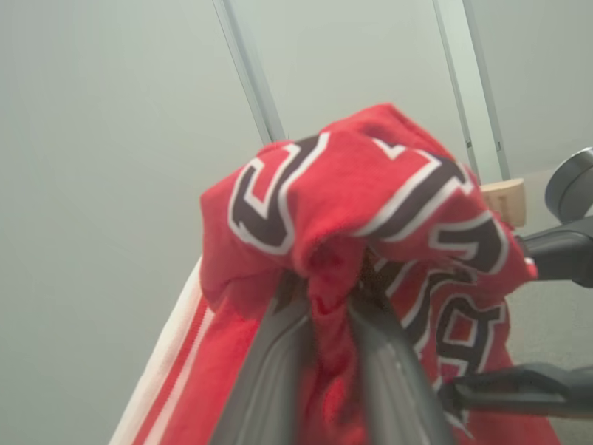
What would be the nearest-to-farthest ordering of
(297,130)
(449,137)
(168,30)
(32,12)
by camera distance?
(32,12) → (168,30) → (297,130) → (449,137)

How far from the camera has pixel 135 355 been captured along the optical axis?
2.008ft

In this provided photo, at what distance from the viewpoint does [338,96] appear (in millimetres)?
925

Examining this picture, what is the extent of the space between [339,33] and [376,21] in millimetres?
189

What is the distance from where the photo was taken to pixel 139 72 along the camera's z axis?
0.624 m

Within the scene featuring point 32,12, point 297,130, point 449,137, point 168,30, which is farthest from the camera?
point 449,137

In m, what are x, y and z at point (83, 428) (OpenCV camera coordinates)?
(-0.312, 0.301, 0.560)

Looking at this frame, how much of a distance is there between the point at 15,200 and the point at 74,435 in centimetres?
34.6

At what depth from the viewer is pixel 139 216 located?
2.041 feet

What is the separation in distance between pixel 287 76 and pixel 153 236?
457mm

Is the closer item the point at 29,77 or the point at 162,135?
the point at 29,77

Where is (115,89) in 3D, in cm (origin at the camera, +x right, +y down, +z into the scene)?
(-29.3, -21.5, 60.0)

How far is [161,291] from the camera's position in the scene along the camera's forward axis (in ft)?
2.109

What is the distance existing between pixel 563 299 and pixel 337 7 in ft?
2.835

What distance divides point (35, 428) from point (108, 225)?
294 millimetres

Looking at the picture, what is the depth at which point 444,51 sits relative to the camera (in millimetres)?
1303

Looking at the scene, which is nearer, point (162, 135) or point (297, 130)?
point (162, 135)

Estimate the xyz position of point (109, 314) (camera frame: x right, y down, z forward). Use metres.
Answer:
(-0.288, 0.142, 0.590)

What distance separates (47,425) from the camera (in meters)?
0.532

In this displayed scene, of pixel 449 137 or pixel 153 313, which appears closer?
pixel 153 313

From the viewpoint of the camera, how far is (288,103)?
32.29 inches

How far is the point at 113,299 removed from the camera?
59.4cm

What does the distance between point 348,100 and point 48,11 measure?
0.652 meters
